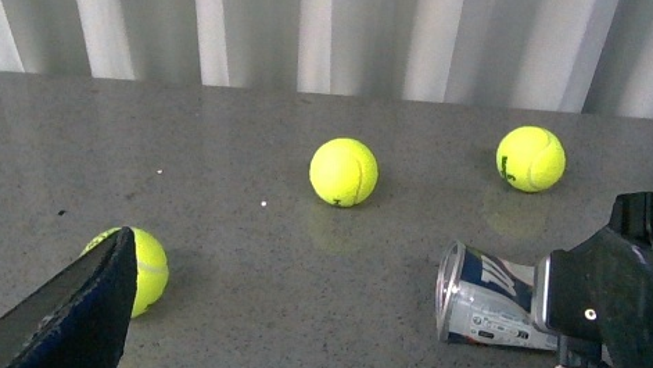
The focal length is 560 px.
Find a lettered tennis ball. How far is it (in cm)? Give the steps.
Location: (531, 159)
Opposite edges: (497, 159), (564, 159)
Apparent size = 564 - 497 = 67 px
Real size: about 6.7 cm
Depth = focal length * real size / apparent size = 560 * 6.7 / 67 = 56.0 cm
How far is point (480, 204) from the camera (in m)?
0.577
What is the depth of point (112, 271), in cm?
8.9
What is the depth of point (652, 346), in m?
0.084
